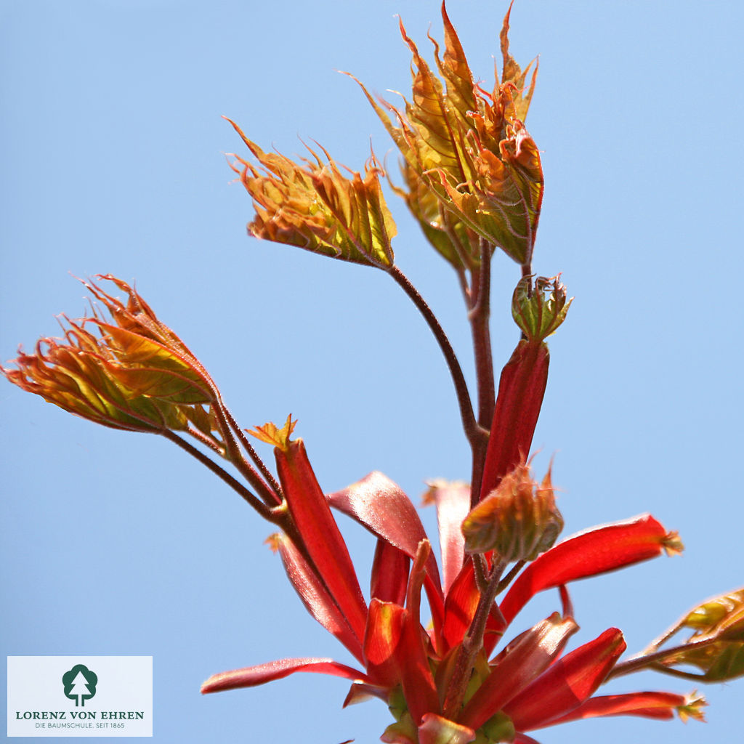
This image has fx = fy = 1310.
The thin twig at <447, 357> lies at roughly 10.3 inches from the camera.
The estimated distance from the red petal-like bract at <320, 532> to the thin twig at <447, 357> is 1.7 inches.
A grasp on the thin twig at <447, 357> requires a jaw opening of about 0.1 inches.
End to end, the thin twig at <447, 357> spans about 1.5 inches.
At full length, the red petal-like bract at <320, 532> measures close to 1.6 inches.
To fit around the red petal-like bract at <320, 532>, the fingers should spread 0.3 inches.
